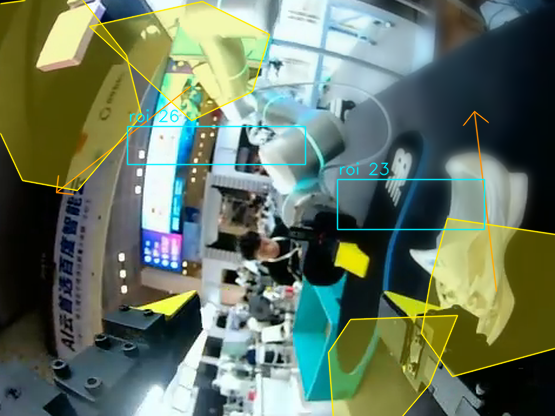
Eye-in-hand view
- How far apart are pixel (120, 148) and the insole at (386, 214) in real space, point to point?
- 19.7 feet
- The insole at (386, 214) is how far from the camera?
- 0.7 feet
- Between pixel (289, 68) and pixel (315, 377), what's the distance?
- 14.5 feet
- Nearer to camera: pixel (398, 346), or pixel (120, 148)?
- pixel (398, 346)
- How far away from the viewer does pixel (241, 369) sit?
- 15.0 feet
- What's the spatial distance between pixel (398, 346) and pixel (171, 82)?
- 24.4 feet
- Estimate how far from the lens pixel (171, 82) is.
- 19.3 feet
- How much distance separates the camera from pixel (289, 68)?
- 12.7 feet
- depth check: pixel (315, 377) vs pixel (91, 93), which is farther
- pixel (91, 93)
